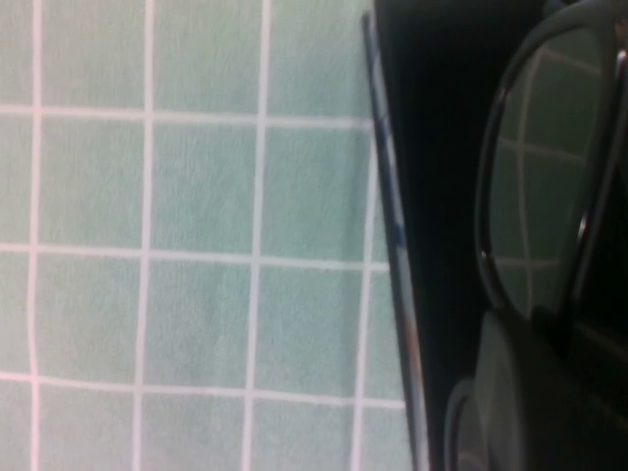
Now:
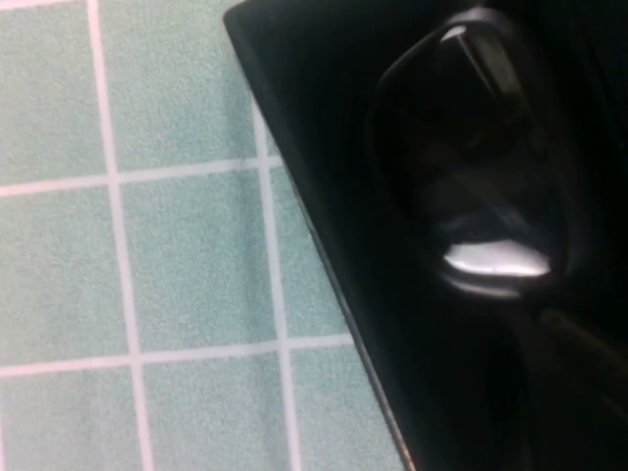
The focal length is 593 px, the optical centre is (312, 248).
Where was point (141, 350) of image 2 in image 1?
[261, 254]
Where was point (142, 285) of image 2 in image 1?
[270, 205]
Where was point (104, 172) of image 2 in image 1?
[256, 113]
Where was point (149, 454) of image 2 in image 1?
[255, 332]
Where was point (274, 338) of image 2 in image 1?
[361, 260]
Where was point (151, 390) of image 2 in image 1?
[264, 284]
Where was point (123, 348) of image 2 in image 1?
[248, 250]
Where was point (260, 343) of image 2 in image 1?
[350, 262]
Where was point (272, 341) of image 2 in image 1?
[359, 263]
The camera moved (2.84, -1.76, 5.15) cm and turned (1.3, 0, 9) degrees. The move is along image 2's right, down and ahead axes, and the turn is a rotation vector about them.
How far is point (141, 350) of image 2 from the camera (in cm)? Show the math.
Match in image 1: (261, 254)
Lens distortion: small
Corrected for the turn = (261, 254) rotated by (-1.3, 0, -9) degrees = (264, 275)
Disparity in x = 264 - 141 = 123 px
Pixels from centre = 264 - 312 = -48 px
Depth = (focal length * move right - pixels from centre * move ahead) / disparity = (593 * 2.84 - (-48) * 5.15) / 123 = (1684.12 - (-247.2)) / 123 = 1931.32 / 123 = 15.7 cm
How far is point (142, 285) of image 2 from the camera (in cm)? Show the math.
Match in image 1: (270, 205)
Lens distortion: small
Corrected for the turn = (270, 205) rotated by (-1.3, 0, -9) degrees = (265, 226)
Disparity in x = 265 - 142 = 123 px
Pixels from centre = 265 - 312 = -47 px
Depth = (focal length * move right - pixels from centre * move ahead) / disparity = (593 * 2.84 - (-47) * 5.15) / 123 = (1684.12 - (-242.05)) / 123 = 1926.17 / 123 = 15.7 cm
